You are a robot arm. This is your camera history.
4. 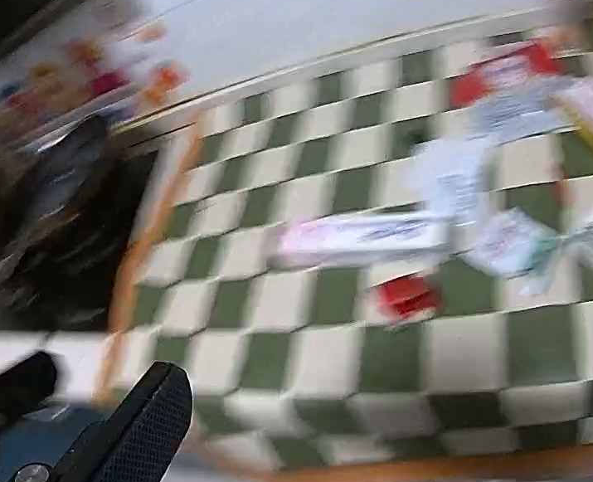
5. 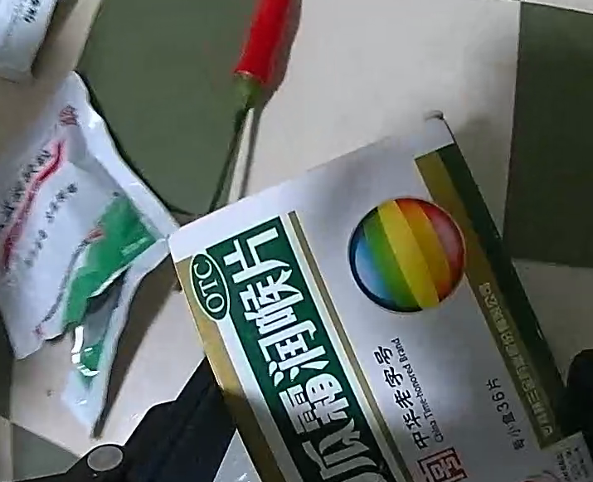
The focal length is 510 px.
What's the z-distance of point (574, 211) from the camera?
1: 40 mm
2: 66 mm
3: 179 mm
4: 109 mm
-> 4
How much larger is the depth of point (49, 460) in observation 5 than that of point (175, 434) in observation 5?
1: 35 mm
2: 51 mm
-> 2
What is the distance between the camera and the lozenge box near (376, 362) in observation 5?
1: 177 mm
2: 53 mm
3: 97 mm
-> 3
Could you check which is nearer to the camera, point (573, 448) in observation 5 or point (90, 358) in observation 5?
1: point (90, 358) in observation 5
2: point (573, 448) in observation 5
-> 2
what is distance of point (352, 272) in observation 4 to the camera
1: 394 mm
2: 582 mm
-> 2
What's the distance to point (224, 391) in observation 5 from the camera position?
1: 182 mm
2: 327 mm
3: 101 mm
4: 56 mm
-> 3
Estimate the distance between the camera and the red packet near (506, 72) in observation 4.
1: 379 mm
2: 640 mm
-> 2
